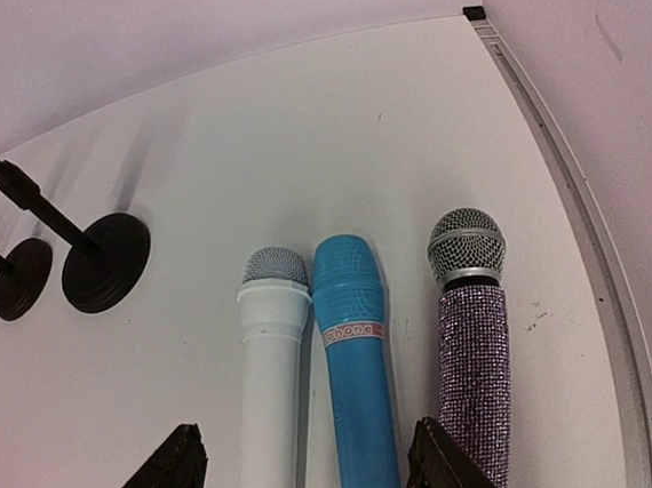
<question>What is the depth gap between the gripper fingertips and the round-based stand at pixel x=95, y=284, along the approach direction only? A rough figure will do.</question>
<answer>Approx. 22 cm.</answer>
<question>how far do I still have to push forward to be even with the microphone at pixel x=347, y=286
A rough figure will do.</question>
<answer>Approx. 13 cm.</answer>
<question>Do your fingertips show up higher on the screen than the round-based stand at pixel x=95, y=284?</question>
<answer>No.</answer>
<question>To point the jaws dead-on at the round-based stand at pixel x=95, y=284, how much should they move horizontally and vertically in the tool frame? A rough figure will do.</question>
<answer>Left 20 cm; down 9 cm.</answer>
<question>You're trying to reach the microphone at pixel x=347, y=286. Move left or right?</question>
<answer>Right.</answer>
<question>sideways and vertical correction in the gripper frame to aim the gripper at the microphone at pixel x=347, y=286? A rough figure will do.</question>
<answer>Right 3 cm; down 4 cm.</answer>
